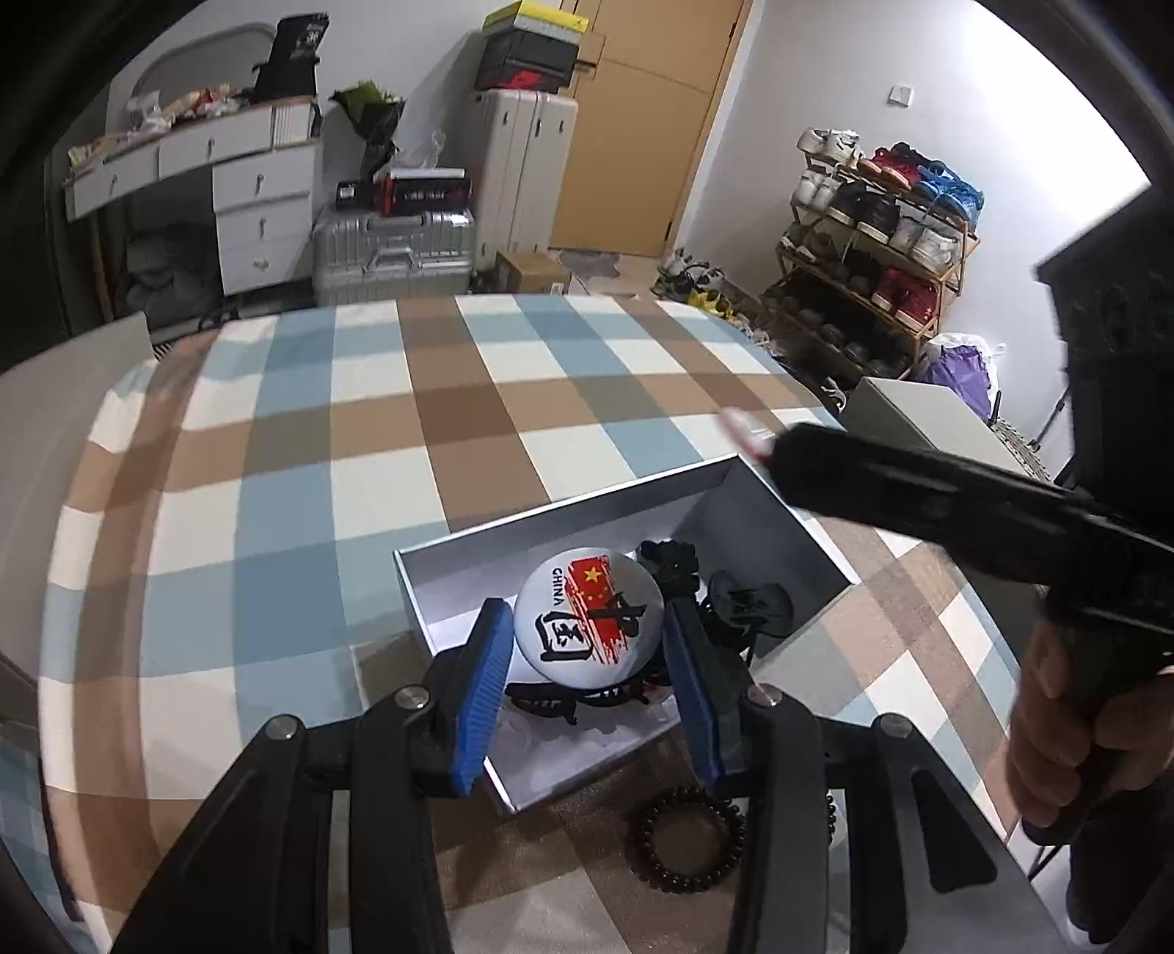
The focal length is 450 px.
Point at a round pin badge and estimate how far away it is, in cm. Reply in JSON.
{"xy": [588, 614], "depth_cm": 11.8}
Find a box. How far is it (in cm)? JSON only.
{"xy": [523, 273], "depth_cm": 120.0}
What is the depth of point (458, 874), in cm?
12.5
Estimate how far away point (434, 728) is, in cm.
7.2
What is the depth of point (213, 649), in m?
0.153
